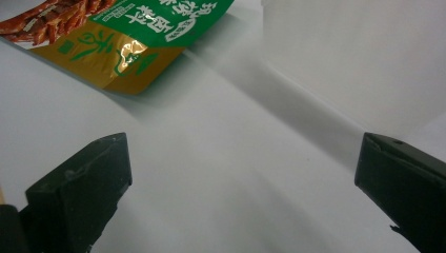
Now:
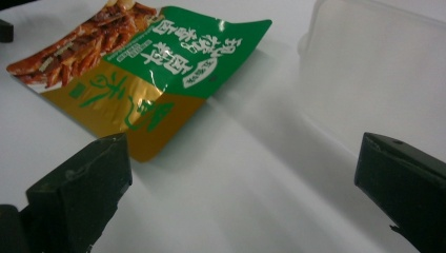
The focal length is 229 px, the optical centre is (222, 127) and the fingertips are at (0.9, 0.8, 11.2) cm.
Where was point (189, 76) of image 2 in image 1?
[171, 33]
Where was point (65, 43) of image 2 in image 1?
[48, 6]
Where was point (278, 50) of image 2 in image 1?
[248, 15]
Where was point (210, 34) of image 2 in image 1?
[189, 0]
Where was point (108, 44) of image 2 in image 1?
[93, 7]
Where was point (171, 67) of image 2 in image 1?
[155, 27]
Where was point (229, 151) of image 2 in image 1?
[207, 91]
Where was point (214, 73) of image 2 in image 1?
[192, 29]
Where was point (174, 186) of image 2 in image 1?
[160, 116]
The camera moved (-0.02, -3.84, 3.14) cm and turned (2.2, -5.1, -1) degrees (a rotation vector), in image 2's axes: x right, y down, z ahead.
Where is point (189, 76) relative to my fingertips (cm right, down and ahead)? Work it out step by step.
Match in image 1: (171, 33)
Lens distortion: small
Corrected for the turn = (171, 33) rotated by (-2.2, 5.1, 1) degrees = (194, 44)
Shift in y = 44 − 76 = -32 px
Pixels from centre = 44 − 127 = -83 px
Depth = (focal length × move down − pixels from centre × move ahead) ÷ shift = (229 × (-3.84) − (-83) × 3.14) ÷ (-32) = (-879.36 − (-260.62)) ÷ (-32) = -618.74 ÷ (-32) = 19.3 cm
Right of the camera = (x − centre x) × depth ÷ focal length = (189 − 222) × 19.3 ÷ 229 = -2.8 cm
Down from the camera = (y − centre y) × depth ÷ focal length = (76 − 127) × 19.3 ÷ 229 = -4.3 cm
From the fingertips = (right, down, depth) − fingertips = (-2.8, -4.3, 19.3) − (0.9, 0.8, 11.2) = (-3.7, -5.1, 8.1) cm
Between the fingers? no
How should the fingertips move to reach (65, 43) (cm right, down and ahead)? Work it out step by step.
Match in image 1: (48, 6)
Lens distortion: small
Corrected for the turn = (48, 6) rotated by (-2.2, 5.1, 1) degrees = (83, 21)
Shift in y = 21 − 43 = -22 px
Pixels from centre = 21 − 127 = -106 px
Depth = (focal length × move down − pixels from centre × move ahead) ÷ shift = (229 × (-3.84) − (-106) × 3.14) ÷ (-22) = (-879.36 − (-332.84)) ÷ (-22) = -546.52 ÷ (-22) = 24.8 cm
Right of the camera = (x − centre x) × depth ÷ focal length = (65 − 222) × 24.8 ÷ 229 = -17.0 cm
Down from the camera = (y − centre y) × depth ÷ focal length = (43 − 127) × 24.8 ÷ 229 = -9.1 cm
From the fingertips = (right, down, depth) − fingertips = (-17.0, -9.1, 24.8) − (0.9, 0.8, 11.2) = (-17.9, -9.9, 13.6) cm
Between the fingers? no
